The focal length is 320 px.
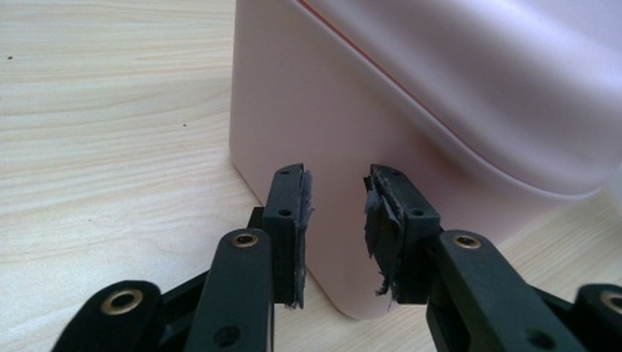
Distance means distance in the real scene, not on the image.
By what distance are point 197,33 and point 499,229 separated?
0.319 meters

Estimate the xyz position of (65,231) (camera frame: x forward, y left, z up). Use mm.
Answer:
(165, 129, -29)

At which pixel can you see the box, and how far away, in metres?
(440,88), 0.090 metres

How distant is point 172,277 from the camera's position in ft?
0.537

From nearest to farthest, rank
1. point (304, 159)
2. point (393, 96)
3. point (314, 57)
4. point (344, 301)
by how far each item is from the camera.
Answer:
point (393, 96) < point (314, 57) < point (304, 159) < point (344, 301)

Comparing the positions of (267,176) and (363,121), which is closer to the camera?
(363,121)

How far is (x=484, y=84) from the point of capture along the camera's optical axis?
0.276 feet

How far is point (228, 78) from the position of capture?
10.95 inches

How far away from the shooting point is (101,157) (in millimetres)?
198

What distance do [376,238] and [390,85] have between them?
0.140 ft

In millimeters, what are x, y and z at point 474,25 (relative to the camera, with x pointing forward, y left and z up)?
(82, -42, 39)

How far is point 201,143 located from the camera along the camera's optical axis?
22.5 centimetres

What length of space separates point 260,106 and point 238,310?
0.419 feet

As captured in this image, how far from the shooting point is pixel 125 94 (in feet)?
0.776

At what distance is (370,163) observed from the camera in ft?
0.329

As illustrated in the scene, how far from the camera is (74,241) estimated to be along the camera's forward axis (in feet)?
0.535

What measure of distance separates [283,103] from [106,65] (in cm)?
19.6

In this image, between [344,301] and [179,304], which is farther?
[344,301]
